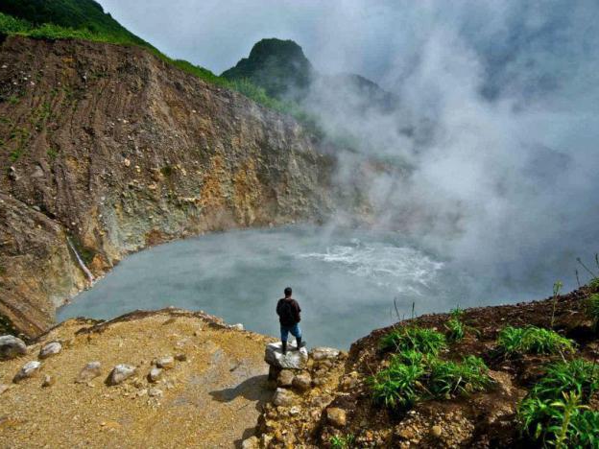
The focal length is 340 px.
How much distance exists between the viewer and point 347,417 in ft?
16.8

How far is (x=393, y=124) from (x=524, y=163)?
2078 centimetres

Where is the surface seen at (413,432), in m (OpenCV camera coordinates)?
(1.43, 2.61, 4.33)

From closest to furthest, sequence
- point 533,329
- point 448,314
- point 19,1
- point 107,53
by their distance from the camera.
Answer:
point 533,329 → point 448,314 → point 107,53 → point 19,1

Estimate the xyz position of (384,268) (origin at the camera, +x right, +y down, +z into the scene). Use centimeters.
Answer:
(605, 311, 2450)

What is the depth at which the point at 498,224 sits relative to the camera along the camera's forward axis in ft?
129

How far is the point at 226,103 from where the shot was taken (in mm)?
31809

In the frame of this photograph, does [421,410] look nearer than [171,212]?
Yes

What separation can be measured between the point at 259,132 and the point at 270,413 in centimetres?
2998

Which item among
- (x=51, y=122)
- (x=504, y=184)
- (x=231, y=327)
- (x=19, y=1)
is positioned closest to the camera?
(x=231, y=327)

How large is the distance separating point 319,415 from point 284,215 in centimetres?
2740

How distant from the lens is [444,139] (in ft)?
160

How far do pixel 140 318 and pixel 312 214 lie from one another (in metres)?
25.0

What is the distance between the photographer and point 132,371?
762 centimetres

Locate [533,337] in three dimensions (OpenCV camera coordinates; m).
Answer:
(3.66, 1.77, 5.45)

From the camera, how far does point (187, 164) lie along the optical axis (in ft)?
86.6

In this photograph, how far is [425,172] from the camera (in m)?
43.1

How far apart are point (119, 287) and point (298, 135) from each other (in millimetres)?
25593

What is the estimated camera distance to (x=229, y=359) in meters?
8.64

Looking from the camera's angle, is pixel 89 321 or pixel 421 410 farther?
pixel 89 321

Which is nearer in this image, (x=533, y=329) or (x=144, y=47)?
(x=533, y=329)

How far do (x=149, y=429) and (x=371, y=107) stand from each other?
5020cm

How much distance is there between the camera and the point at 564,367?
4.17 meters
